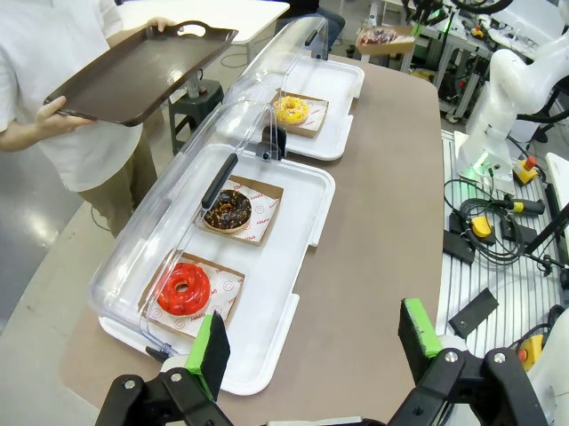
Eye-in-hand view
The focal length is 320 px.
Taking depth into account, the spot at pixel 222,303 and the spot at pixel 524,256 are 89.0 centimetres apart.
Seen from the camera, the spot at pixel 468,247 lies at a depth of 76.5 centimetres.
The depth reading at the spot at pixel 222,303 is 50.0 centimetres.
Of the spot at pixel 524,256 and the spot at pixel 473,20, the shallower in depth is the spot at pixel 524,256.
